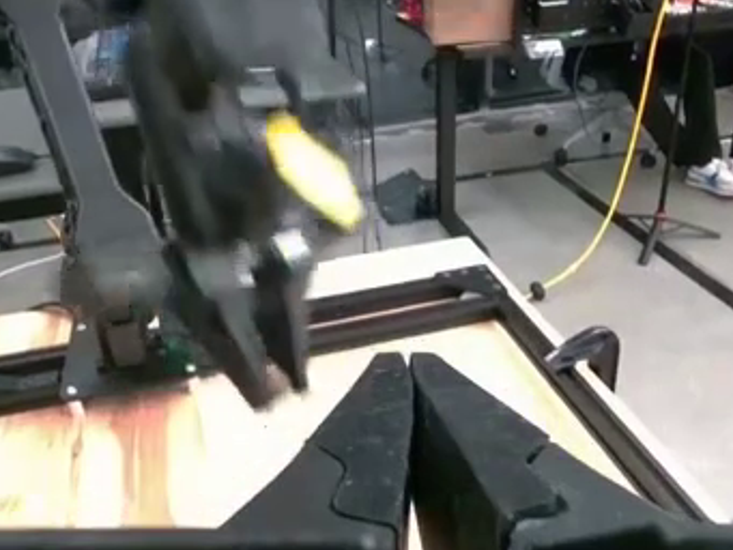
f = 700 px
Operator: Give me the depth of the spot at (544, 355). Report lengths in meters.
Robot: 0.649m
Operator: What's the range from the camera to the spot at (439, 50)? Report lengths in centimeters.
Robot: 235.8cm
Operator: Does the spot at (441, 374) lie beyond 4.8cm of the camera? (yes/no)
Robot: yes
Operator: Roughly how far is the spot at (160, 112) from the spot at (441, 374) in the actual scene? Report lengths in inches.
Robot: 10.8in
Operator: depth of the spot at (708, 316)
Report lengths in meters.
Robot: 2.209m
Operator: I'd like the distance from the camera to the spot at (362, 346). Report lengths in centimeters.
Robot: 69.7cm
